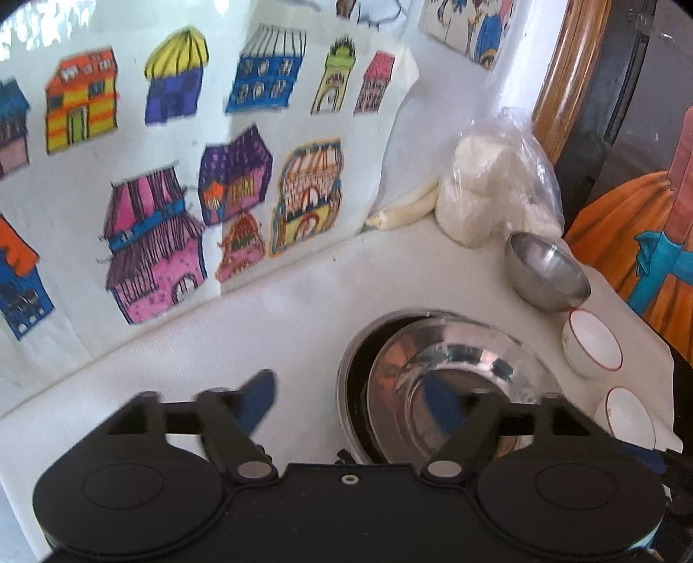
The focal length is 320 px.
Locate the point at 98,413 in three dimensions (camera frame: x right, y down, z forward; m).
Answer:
(-0.163, 0.075, 0.153)

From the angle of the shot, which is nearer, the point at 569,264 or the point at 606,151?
the point at 569,264

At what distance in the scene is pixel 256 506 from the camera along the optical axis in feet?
0.161

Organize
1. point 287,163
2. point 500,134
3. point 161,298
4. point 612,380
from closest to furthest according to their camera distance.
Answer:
point 161,298 < point 287,163 < point 612,380 < point 500,134

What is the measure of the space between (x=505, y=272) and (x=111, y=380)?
1.417 feet

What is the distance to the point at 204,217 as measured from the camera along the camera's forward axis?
7.88 inches

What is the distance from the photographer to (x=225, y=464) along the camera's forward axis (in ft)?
0.196

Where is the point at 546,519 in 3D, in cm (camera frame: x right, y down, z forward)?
(3.5, 4.0, 4.0)

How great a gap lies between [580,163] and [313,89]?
0.706 m

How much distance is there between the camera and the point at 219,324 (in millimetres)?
231

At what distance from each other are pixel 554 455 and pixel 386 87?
0.302 metres

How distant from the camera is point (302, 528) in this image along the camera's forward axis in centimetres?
4.5

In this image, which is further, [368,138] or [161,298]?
[368,138]

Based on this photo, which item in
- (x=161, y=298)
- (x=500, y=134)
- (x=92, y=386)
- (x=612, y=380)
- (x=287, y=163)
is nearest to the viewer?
(x=92, y=386)

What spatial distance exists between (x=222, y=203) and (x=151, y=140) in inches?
2.87

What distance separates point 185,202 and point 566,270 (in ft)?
1.392

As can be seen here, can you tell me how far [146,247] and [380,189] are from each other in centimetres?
25.7

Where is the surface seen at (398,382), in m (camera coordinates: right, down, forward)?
(0.034, 0.057, 0.215)

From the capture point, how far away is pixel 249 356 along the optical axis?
221 mm

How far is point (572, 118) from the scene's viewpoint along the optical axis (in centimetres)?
39.8

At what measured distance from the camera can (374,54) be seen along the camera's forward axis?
0.697 ft

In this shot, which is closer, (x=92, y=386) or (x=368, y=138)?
(x=92, y=386)

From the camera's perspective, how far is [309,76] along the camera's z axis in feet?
0.615
